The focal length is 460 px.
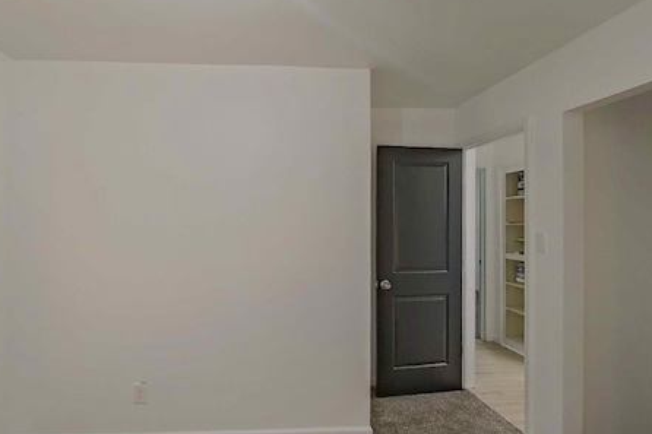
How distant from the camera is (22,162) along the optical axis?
2786mm

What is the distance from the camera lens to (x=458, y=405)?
378 centimetres

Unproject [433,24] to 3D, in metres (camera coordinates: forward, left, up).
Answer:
(2.43, -0.54, 0.98)

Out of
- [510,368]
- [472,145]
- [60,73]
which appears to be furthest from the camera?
[510,368]

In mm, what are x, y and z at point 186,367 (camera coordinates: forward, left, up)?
(2941, 917, -985)

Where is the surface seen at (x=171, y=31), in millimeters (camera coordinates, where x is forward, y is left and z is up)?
(2434, 835, 1000)

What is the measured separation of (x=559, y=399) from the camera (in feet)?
9.28

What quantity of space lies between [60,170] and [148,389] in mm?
1524

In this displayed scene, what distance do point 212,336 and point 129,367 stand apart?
57 centimetres

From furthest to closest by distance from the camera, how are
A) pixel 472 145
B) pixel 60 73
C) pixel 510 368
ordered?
pixel 510 368 > pixel 472 145 > pixel 60 73

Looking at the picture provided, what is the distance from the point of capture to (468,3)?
2.22 m

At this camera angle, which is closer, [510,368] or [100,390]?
[100,390]

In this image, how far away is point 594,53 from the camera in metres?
2.56

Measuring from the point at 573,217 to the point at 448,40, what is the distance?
1248 mm

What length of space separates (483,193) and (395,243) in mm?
2494

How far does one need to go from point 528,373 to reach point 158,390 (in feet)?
7.87

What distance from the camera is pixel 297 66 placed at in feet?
9.96

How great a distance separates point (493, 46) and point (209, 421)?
289 centimetres

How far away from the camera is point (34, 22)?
7.42 ft

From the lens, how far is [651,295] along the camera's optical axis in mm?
3025

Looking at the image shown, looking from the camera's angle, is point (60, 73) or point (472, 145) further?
point (472, 145)

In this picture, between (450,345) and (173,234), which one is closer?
(173,234)

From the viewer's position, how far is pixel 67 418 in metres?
2.81
